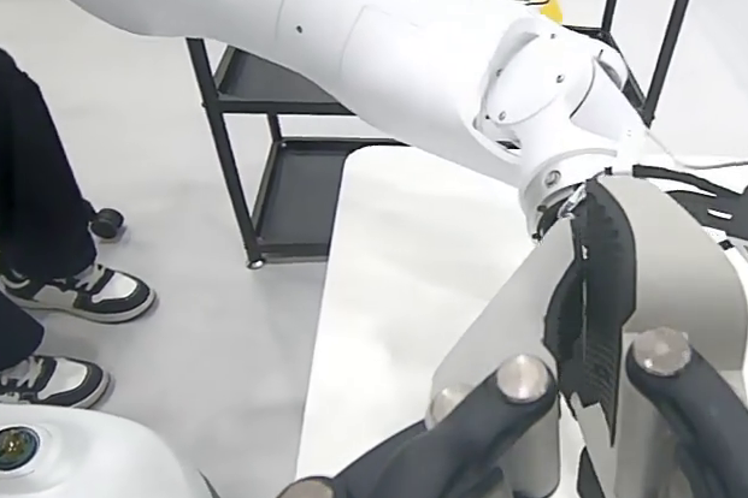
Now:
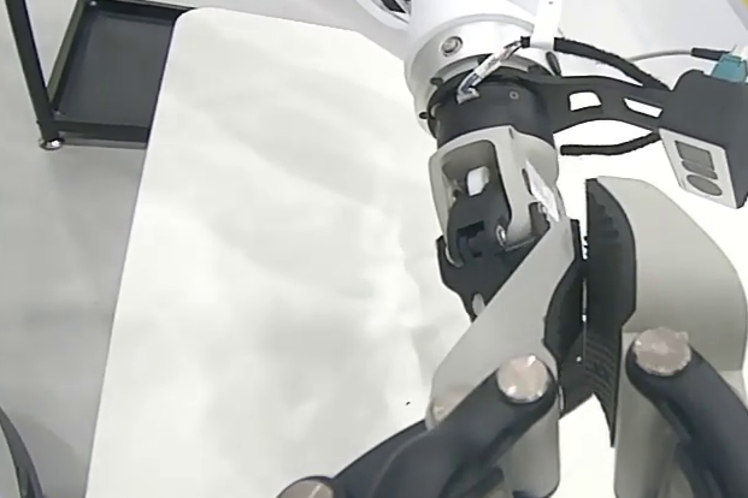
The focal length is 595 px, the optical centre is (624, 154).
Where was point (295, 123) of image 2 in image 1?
[439, 232]
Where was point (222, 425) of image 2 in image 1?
out of view
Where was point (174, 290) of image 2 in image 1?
[347, 385]
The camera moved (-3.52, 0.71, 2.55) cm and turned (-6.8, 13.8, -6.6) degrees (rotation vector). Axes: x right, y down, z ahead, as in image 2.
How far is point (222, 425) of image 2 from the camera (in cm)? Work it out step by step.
Match in image 1: out of view, so can't triangulate
Estimated depth ≈ 28.6 cm
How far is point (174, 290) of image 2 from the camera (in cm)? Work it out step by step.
Match in image 1: (347, 385)
Lens distortion: too large to triangulate
Estimated depth ≈ 31.2 cm
